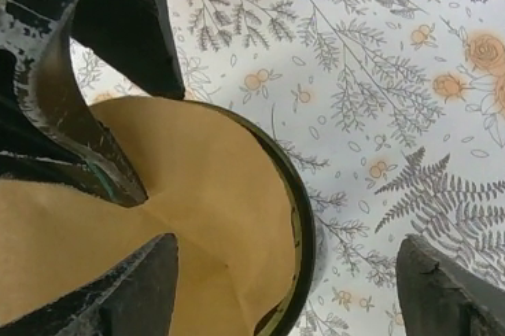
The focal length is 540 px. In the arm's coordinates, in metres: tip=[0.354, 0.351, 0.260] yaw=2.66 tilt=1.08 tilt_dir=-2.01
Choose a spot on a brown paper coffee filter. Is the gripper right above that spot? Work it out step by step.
Brown paper coffee filter: pixel (43, 240)
Going straight down, the gripper lands at: (293, 255)
Offset right in the image ≈ -0.086 m
Offset up in the image ≈ 0.006 m
Image right, in the arm's axes = (cos(yaw), sin(yaw)) = (cos(2.66), sin(2.66)) = (-0.886, 0.463)
Image up, in the arm's axes = (-sin(yaw), cos(yaw)) = (-0.463, -0.886)
Move = offset right × image right + offset up × image up = -0.086 × (-0.886, 0.463) + 0.006 × (-0.463, -0.886) = (0.073, -0.045) m
Goal = tip + move = (0.354, 0.351) + (0.073, -0.045) = (0.427, 0.306) m
Length of the move = √(0.073² + (-0.045)²) = 0.086 m
Lined up (within 0.02 m)? 0.086 ≥ 0.02, so no
